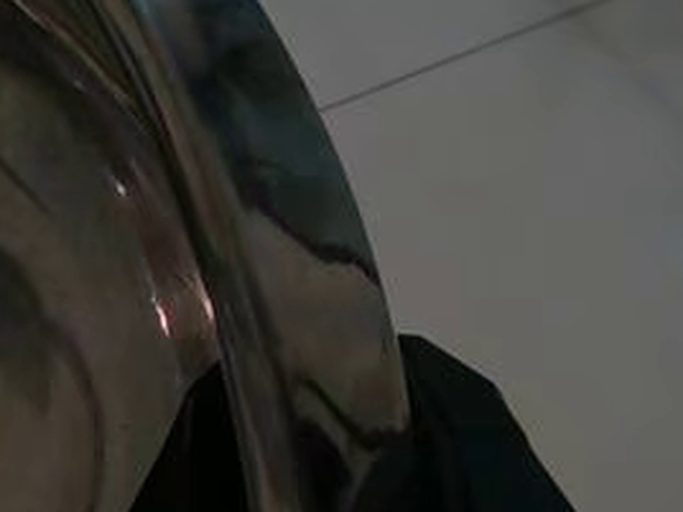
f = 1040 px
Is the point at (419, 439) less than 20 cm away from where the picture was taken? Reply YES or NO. YES.
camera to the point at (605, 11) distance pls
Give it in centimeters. 116.0 cm.
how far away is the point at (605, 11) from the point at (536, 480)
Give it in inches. 45.2 in.
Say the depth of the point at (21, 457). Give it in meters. 0.122 m.
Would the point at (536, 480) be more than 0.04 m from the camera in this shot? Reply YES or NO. YES.
